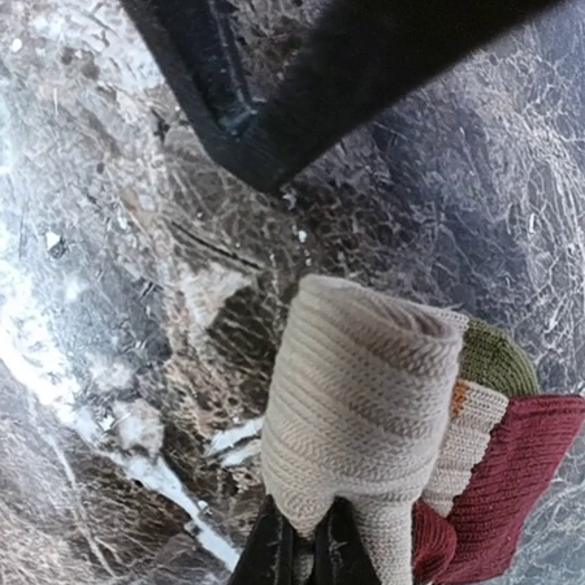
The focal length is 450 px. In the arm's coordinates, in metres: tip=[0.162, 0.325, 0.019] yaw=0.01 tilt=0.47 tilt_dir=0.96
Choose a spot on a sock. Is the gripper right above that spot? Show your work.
Sock: pixel (368, 360)
Going straight down, the gripper lands at: (284, 488)
Offset right in the image ≈ 0.006 m
Offset up in the image ≈ 0.041 m
Image right, in the arm's axes = (cos(yaw), sin(yaw)) = (cos(0.01), sin(0.01)) = (1.000, 0.010)
Image up, in the arm's axes = (-sin(yaw), cos(yaw)) = (-0.010, 1.000)
Move = offset right · image right + offset up · image up = 0.006 · (1.000, 0.010) + 0.041 · (-0.010, 1.000) = (0.006, 0.041) m
Goal = tip + move = (0.162, 0.325) + (0.006, 0.041) = (0.168, 0.366) m
Length of the move = √(0.006² + 0.041²) = 0.041 m
Lined up (within 0.02 m)? 0.041 ≥ 0.02, so no
